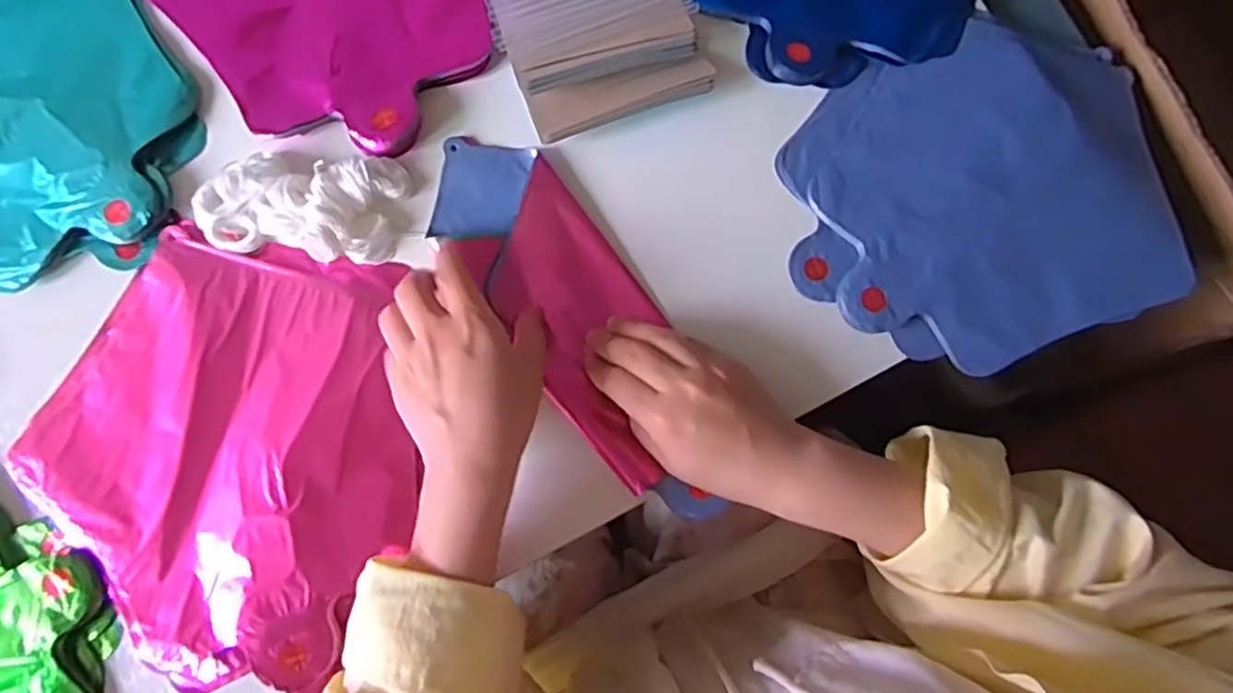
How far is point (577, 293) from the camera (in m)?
0.424
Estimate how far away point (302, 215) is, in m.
0.409
